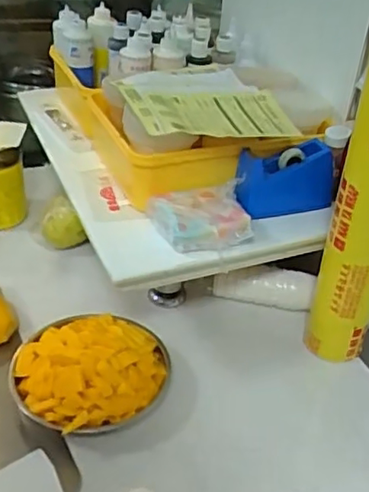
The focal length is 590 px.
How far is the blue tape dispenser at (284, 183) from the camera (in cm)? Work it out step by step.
Endpoints: (235, 176), (333, 176)
Physical size: about 13.8 cm
Size in the image = 333 - 235 = 98 px
Depth = focal length * physical size / size in the image = 590 * 13.8 / 98 = 83.1 cm
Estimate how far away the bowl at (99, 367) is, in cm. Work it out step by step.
Endpoints: (9, 374), (169, 374)
Physical size: about 19.6 cm
Size in the image = 169 - 9 = 160 px
Depth = focal length * physical size / size in the image = 590 * 19.6 / 160 = 72.3 cm
